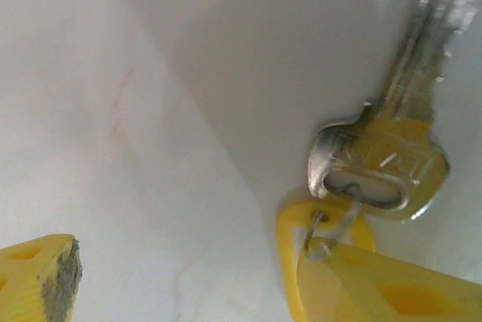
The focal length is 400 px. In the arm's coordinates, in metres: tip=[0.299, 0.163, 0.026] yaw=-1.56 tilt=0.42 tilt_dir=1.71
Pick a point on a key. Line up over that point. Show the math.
Key: pixel (383, 167)
Where the gripper would land: (210, 217)
Error right in the picture: about 0.035 m
Error up in the picture: about 0.029 m
Picture right, in the arm's axes = (cos(yaw), sin(yaw)) = (cos(-1.56), sin(-1.56)) = (0.011, -1.000)
Picture up, in the arm's axes = (-sin(yaw), cos(yaw)) = (1.000, 0.011)
Move = error right * picture right + error up * picture up = 0.035 * (0.011, -1.000) + 0.029 * (1.000, 0.011) = (0.029, -0.035) m
Target = tip + move = (0.299, 0.163) + (0.029, -0.035) = (0.328, 0.128) m
Length of the move = sqrt(0.029^2 + (-0.035)^2) = 0.045 m
Lined up before the move (within 0.02 m)? 0.045 >= 0.02, so no
